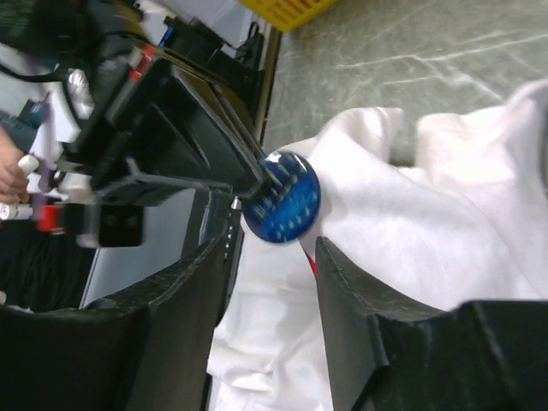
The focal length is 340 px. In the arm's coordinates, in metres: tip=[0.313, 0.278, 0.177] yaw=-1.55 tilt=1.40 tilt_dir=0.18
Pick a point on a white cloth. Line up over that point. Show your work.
White cloth: at (449, 229)
Spot straight below the gripper: (276, 248)
Offset right in the picture ≈ 0.046 m
Offset up in the picture ≈ 0.028 m
Picture right, in the arm's axes = (cos(yaw), sin(yaw)) = (cos(-1.55), sin(-1.55)) = (0.021, -1.000)
Picture up, in the arm's axes = (-sin(yaw), cos(yaw)) = (1.000, 0.021)
Move = offset right · picture right + offset up · picture up = 0.046 · (0.021, -1.000) + 0.028 · (1.000, 0.021) = (0.029, -0.045) m
Target = tip + move = (0.313, 0.278) + (0.029, -0.045) = (0.342, 0.233) m
Length of the move = √(0.029² + (-0.045)²) = 0.054 m
Lined up already (within 0.02 m)? 0.054 ≥ 0.02, so no
